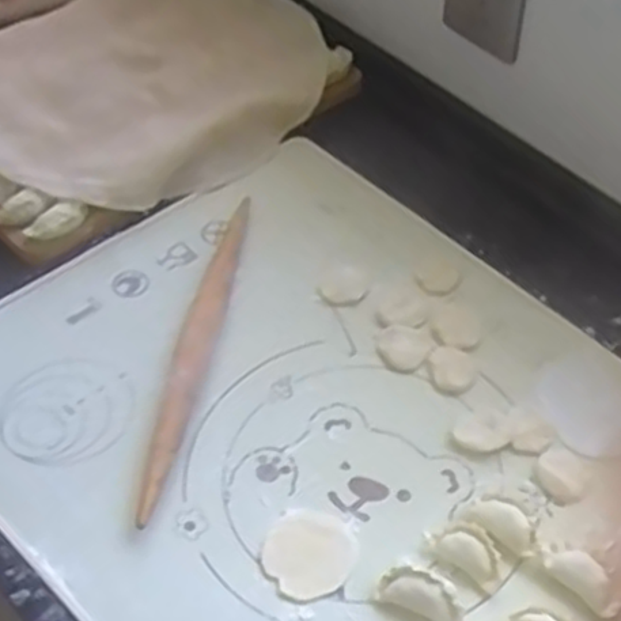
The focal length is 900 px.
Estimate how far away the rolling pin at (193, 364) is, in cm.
71.8
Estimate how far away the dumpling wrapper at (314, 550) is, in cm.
62.8
